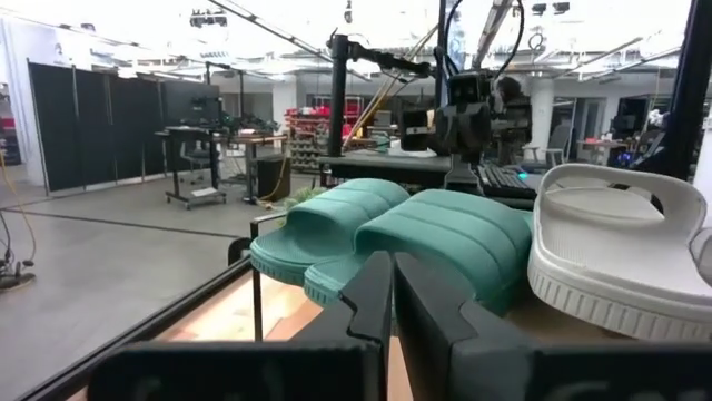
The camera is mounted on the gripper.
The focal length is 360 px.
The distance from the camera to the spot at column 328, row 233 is 32 cm.
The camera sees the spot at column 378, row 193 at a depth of 34 cm.
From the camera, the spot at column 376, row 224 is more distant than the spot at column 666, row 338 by 10 cm.
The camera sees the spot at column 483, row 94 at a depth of 49 cm.
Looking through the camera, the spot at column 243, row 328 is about 52 cm away.
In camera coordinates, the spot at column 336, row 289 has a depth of 22 cm.
